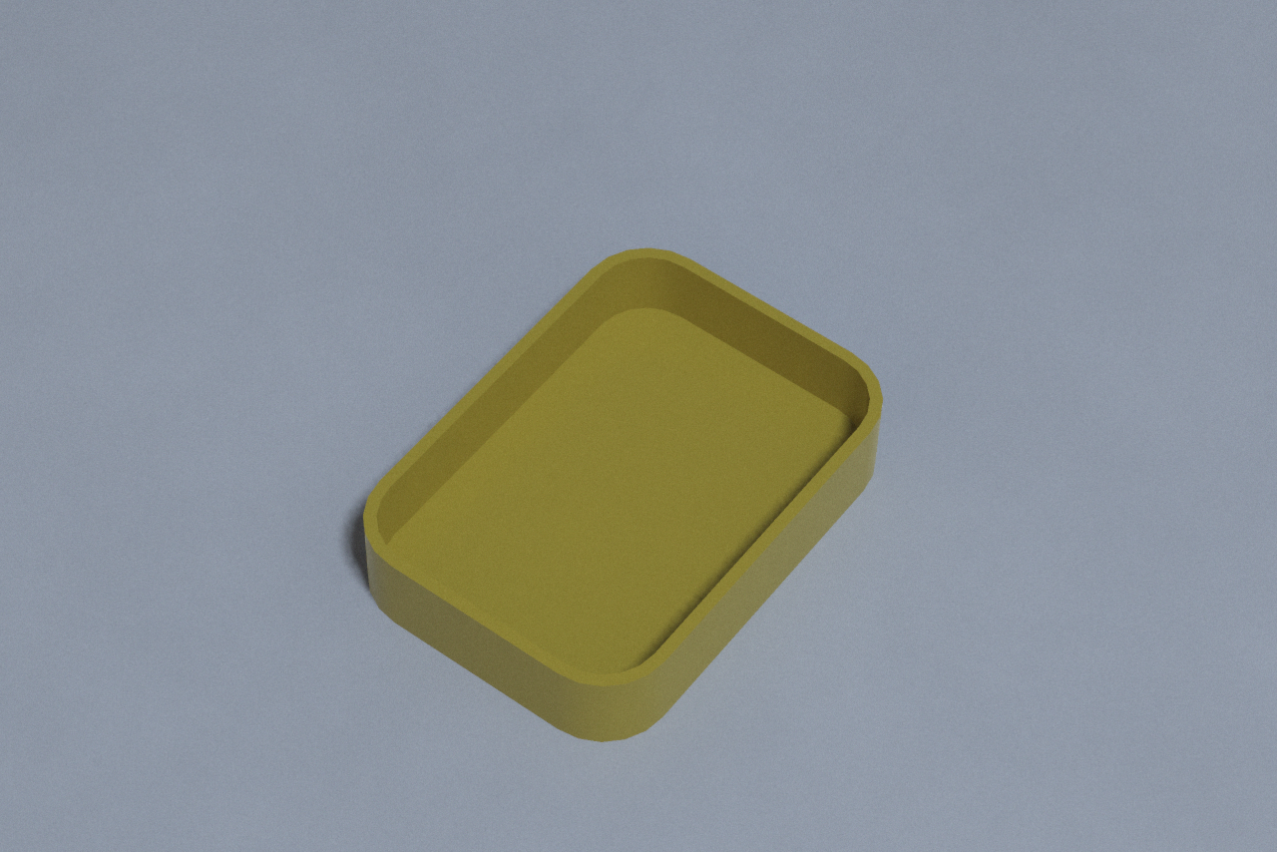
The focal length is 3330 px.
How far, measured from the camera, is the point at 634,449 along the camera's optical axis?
0.629 m

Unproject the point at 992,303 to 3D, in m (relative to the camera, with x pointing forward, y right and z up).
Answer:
(0.656, 0.070, 0.024)

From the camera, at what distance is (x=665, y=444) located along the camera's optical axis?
630 mm

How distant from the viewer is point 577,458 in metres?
0.627

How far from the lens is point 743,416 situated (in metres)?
0.634

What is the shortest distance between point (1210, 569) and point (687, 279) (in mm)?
113

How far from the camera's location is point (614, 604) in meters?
0.607

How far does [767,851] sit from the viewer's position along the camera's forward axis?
0.580 meters

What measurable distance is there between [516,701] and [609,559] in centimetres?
3.4

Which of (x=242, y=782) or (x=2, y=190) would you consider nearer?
(x=242, y=782)

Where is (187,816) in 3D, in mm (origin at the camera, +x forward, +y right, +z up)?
(582, -79, -68)

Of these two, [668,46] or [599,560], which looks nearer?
[599,560]

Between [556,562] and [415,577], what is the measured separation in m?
0.032

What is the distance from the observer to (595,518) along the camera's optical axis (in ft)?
2.031

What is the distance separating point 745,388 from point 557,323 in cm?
3.9

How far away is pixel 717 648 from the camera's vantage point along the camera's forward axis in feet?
1.977

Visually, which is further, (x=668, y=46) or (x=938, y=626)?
(x=668, y=46)
